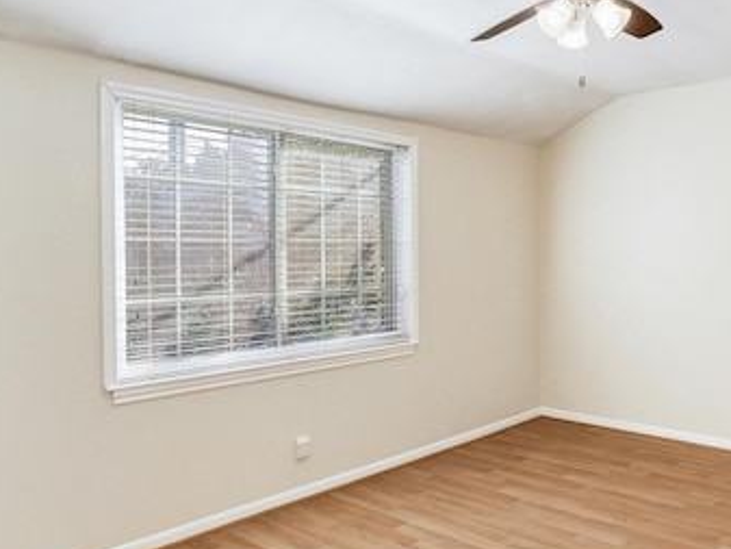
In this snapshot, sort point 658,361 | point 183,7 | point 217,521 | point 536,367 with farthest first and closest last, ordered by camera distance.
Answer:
1. point 536,367
2. point 658,361
3. point 217,521
4. point 183,7

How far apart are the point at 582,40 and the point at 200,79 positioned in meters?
1.85

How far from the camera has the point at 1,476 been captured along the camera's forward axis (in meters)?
2.76

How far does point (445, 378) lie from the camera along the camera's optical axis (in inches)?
173

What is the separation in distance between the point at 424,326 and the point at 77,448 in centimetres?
210

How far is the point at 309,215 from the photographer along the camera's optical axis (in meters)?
3.77

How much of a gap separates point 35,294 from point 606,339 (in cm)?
360

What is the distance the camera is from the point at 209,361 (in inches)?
133

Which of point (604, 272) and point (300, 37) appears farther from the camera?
point (604, 272)

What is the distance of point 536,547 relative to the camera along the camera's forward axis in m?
2.83

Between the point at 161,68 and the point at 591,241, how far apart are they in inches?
123

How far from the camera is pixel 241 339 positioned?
3.51 meters

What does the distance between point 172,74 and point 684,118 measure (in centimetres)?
317

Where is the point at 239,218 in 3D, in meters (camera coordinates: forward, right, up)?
(3.48, -0.62, 0.29)

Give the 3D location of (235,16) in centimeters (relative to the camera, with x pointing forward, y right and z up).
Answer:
(290, -53, 110)

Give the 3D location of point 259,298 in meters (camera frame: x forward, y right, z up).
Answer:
(3.57, -0.53, -0.13)

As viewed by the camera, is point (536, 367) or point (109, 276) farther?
point (536, 367)

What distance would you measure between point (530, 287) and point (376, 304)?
1.53 meters

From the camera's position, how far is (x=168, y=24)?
287 cm

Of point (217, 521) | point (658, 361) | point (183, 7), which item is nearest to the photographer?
point (183, 7)

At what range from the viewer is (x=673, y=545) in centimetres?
272

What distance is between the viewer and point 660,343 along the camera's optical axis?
14.1 ft

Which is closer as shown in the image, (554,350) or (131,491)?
(131,491)
